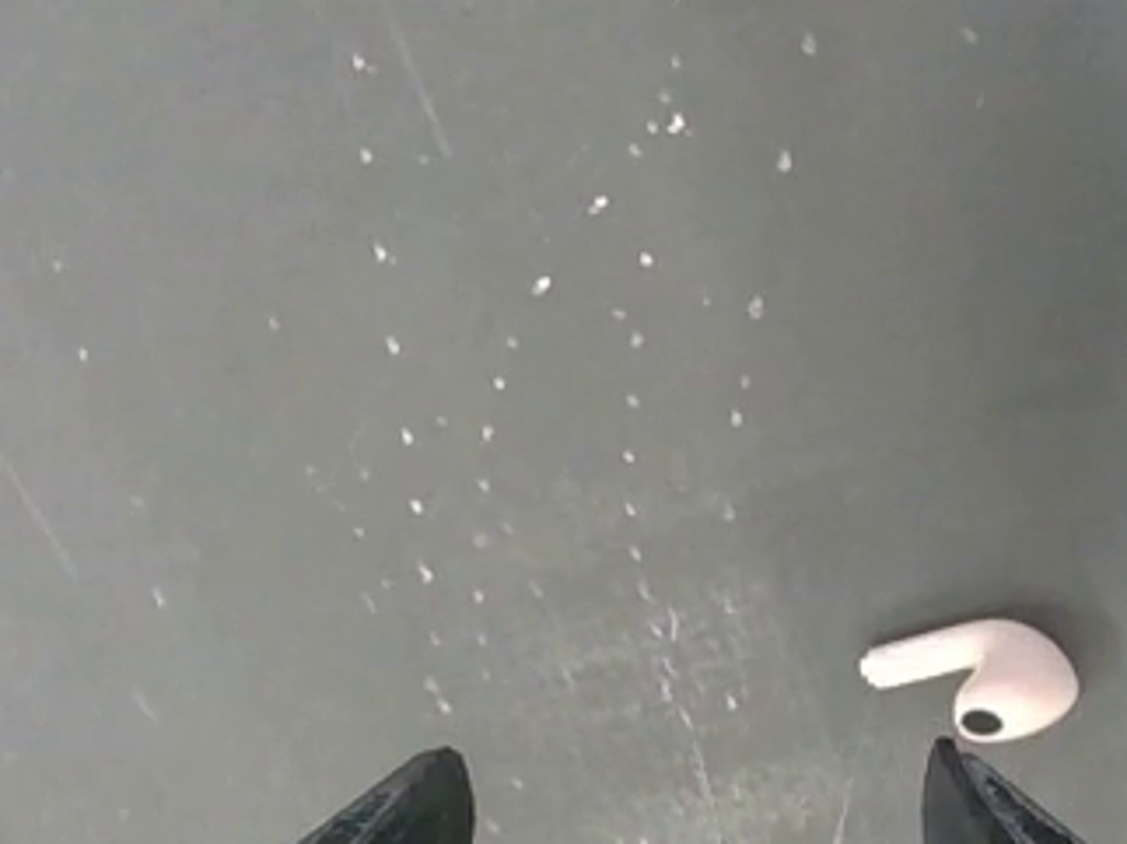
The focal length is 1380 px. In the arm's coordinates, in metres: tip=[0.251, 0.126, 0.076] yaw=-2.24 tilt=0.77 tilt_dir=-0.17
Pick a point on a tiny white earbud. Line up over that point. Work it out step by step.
Tiny white earbud: pixel (1023, 688)
Where the gripper would land: (878, 649)
Offset right in the image ≈ 0.023 m
Offset up in the image ≈ -0.001 m
Image right, in the arm's axes = (cos(yaw), sin(yaw)) = (cos(-2.24), sin(-2.24)) = (-0.620, -0.784)
Image up, in the arm's axes = (-sin(yaw), cos(yaw)) = (0.784, -0.620)
Move = offset right * image right + offset up * image up = 0.023 * (-0.620, -0.784) + (-0.001) * (0.784, -0.620) = (-0.015, -0.017) m
New position = tip + move = (0.251, 0.126) + (-0.015, -0.017) = (0.236, 0.109) m
Length of the move = sqrt((-0.015)^2 + (-0.017)^2) = 0.023 m
Already lined up (within 0.02 m)? 0.023 >= 0.02, so no
